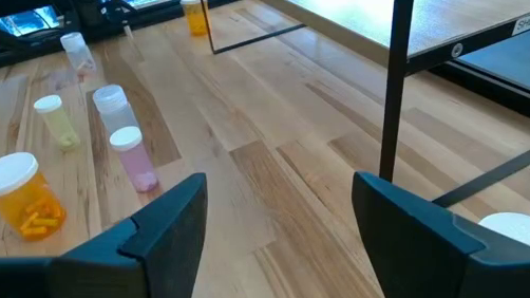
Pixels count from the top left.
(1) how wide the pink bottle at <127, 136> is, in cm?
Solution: Approximately 2.3 cm.
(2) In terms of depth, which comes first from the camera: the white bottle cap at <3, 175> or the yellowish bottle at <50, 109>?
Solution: The white bottle cap.
